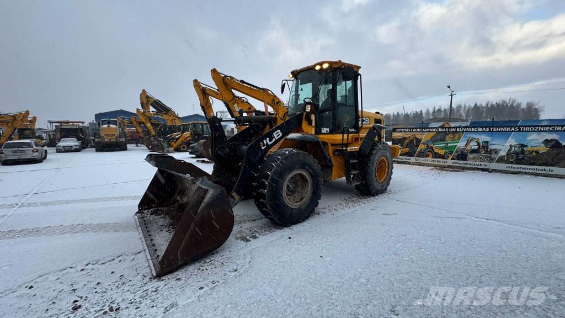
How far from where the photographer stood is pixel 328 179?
4430mm

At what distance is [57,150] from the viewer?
17.5 m

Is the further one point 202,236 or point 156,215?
point 156,215

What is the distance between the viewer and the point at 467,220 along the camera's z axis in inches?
145

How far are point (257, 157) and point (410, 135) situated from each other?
28.8ft

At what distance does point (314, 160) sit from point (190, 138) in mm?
15291

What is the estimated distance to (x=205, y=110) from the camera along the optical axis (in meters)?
7.63

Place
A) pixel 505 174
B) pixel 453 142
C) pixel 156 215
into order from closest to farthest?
1. pixel 156 215
2. pixel 505 174
3. pixel 453 142

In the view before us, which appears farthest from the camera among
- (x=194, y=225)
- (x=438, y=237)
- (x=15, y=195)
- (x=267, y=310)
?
(x=15, y=195)

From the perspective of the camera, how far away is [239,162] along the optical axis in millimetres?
4344

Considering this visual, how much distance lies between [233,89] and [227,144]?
363cm

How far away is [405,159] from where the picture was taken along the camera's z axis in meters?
10.0

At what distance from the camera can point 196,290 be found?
2135 millimetres

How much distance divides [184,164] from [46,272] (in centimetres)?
199

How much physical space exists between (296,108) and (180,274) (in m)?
3.50

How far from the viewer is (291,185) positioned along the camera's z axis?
3543 millimetres

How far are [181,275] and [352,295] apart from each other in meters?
1.58

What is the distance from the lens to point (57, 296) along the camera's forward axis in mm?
2092

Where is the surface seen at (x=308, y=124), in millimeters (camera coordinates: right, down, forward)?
(448, -602, 4266)

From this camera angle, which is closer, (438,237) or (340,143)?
(438,237)

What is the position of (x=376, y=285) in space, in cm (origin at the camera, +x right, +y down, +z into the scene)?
(83, 112, 216)

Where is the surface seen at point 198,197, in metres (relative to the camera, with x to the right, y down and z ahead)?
(-0.91, 0.42, 2.63)

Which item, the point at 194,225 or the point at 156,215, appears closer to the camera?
the point at 194,225
